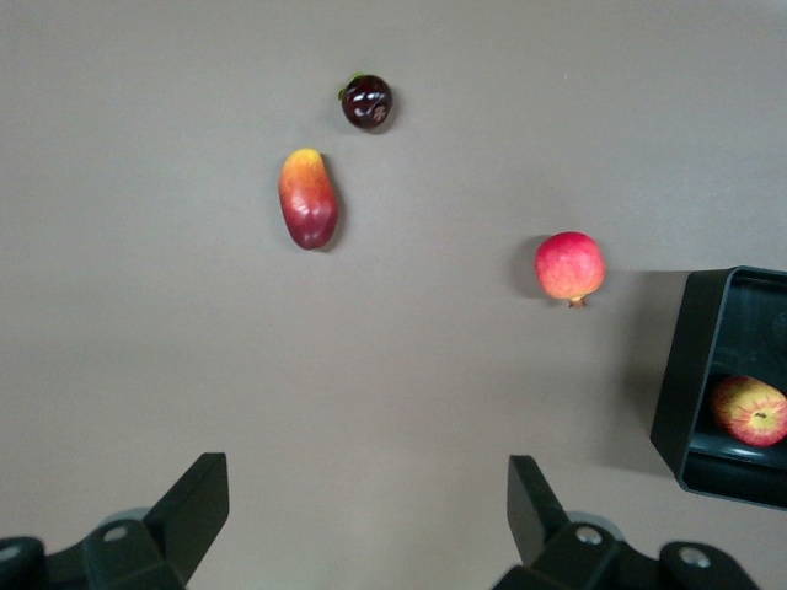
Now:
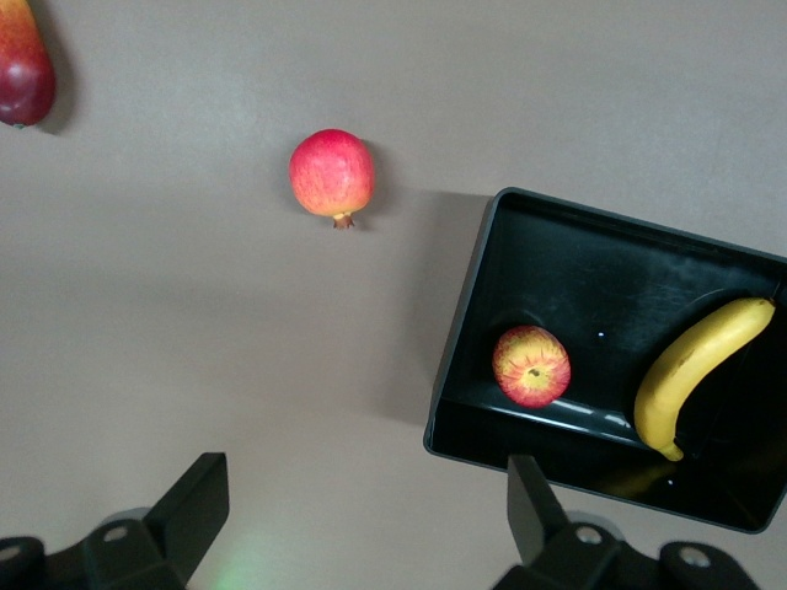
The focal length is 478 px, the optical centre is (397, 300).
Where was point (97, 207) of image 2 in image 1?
[357, 305]
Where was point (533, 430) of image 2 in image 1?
[751, 470]
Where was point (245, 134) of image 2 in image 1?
[482, 239]
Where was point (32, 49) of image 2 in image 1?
[330, 193]
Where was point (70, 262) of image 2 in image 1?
[332, 352]
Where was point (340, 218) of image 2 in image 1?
[577, 299]
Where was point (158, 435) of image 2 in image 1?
[400, 497]
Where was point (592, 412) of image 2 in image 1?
out of view
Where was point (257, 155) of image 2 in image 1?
[492, 254]
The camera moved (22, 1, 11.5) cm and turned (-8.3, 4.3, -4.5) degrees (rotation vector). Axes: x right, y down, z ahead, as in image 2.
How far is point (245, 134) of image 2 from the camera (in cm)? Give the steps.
Same point in image 1: (482, 239)
Lens distortion: small
Without the rotation = (482, 239) rotated by (8.3, -4.3, 4.5) degrees = (455, 174)
Shift in x = 455 - 245 = 210 px
Pixels from centre = 455 - 397 = 58 px
Depth = (focal length · move right - pixels from centre · move ahead) / shift = (478 · 22 - 58 · 11.5) / 210 = (10516 - 667) / 210 = 9849 / 210 = 46.9 cm
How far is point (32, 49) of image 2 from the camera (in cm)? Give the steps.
Same point in image 1: (330, 193)
Lens distortion: small
Without the rotation = (330, 193) rotated by (8.3, -4.3, 4.5) degrees = (301, 109)
Shift in x = 301 - 32 = 269 px
Pixels from centre = 301 - 397 = -96 px
Depth = (focal length · move right - pixels from centre · move ahead) / shift = (478 · 22 - (-96) · 11.5) / 269 = (10516 - (-1104)) / 269 = 11620 / 269 = 43.2 cm
